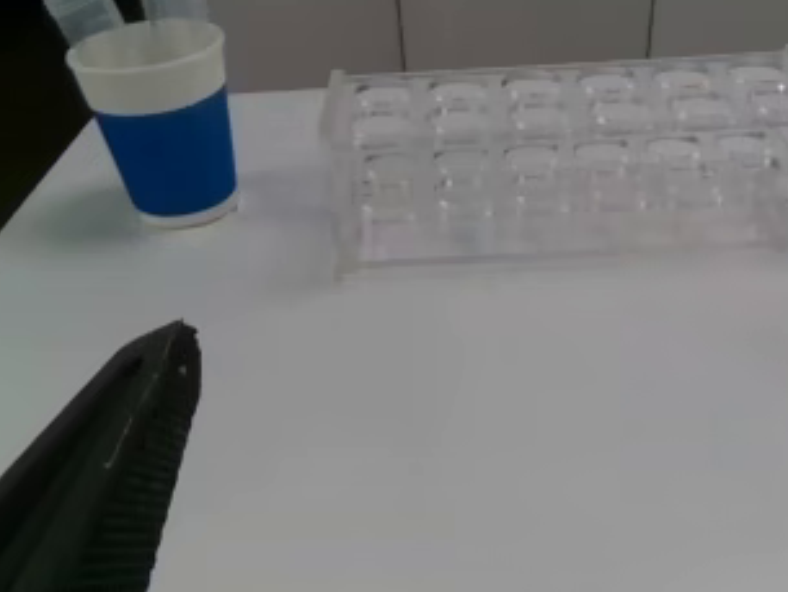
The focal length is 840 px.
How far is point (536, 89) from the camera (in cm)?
40.7
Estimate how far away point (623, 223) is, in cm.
40.6
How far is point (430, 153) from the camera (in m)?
0.379
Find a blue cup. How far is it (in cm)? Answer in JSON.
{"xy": [148, 120], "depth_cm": 41.6}
